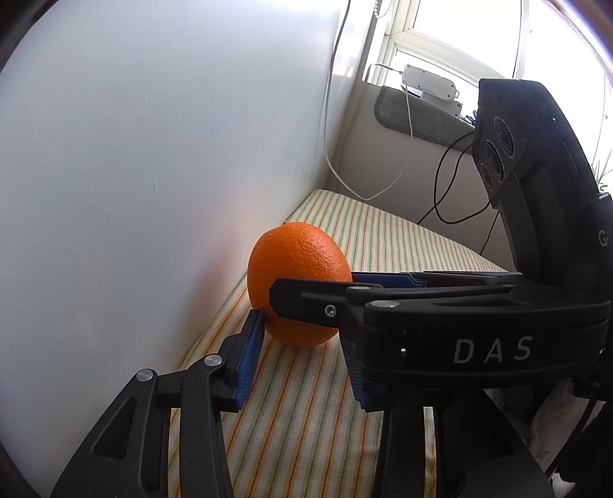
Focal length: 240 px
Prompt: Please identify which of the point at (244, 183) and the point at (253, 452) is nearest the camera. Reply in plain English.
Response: Comparing the point at (244, 183) with the point at (253, 452), the nearer to the camera is the point at (253, 452).

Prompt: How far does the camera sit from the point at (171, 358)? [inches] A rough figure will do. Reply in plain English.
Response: The photo places the point at (171, 358) at a depth of 4 inches.

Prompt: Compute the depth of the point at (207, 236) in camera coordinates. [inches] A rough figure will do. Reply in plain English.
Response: The point at (207, 236) is at a depth of 5 inches.

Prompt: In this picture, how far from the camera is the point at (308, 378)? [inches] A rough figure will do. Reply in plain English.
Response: The depth of the point at (308, 378) is 5 inches.

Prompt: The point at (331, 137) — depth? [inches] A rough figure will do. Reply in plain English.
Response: The depth of the point at (331, 137) is 13 inches.

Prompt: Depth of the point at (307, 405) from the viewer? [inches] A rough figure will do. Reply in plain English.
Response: The camera depth at the point at (307, 405) is 5 inches.

